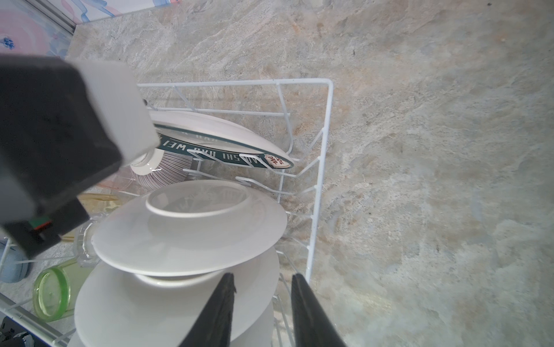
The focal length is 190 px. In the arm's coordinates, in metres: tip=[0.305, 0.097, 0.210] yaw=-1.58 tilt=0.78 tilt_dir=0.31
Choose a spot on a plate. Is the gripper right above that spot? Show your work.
Plate: pixel (127, 312)
Spot straight below the gripper: (301, 247)
Offset right in the image ≈ -0.124 m
Offset up in the image ≈ -0.036 m
Image right, in the arm's axes = (cos(yaw), sin(yaw)) = (cos(-1.58), sin(-1.58)) = (-0.009, -1.000)
Image up, in the arm's axes = (-sin(yaw), cos(yaw)) = (1.000, -0.009)
Move = offset right · image right + offset up · image up = -0.124 · (-0.009, -1.000) + (-0.036) · (1.000, -0.009) = (-0.035, 0.124) m
New position = tip + move = (0.305, 0.097) + (-0.035, 0.124) = (0.270, 0.221) m
Distance to move = √((-0.035)² + 0.124²) = 0.129 m
Lined up (within 0.02 m)? 0.129 ≥ 0.02, so no
